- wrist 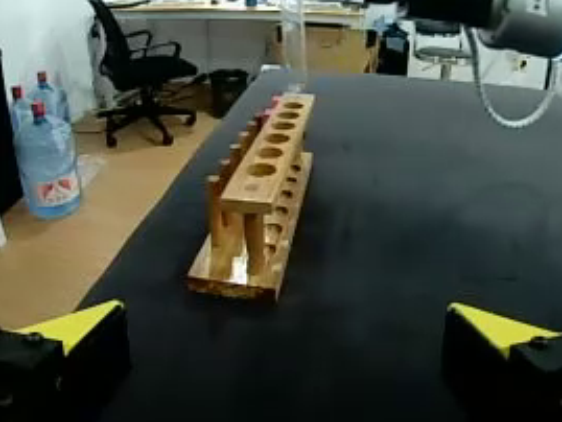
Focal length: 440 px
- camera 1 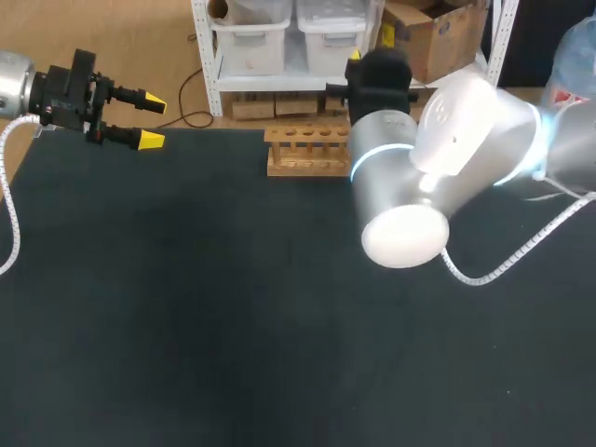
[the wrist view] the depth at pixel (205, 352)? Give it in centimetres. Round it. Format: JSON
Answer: {"answer_cm": 27}
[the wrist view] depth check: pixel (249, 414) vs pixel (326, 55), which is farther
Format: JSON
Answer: {"answer": "pixel (326, 55)"}
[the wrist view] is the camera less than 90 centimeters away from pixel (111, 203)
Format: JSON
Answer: {"answer": false}
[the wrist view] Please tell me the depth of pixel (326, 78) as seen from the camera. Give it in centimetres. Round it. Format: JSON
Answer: {"answer_cm": 90}
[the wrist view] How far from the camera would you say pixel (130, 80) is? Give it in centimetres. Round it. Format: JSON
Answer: {"answer_cm": 215}
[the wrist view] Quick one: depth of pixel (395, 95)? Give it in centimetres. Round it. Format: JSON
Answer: {"answer_cm": 80}
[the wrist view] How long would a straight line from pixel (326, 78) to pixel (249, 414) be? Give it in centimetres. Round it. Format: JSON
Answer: {"answer_cm": 79}
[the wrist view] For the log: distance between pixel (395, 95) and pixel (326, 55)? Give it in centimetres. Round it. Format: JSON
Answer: {"answer_cm": 125}
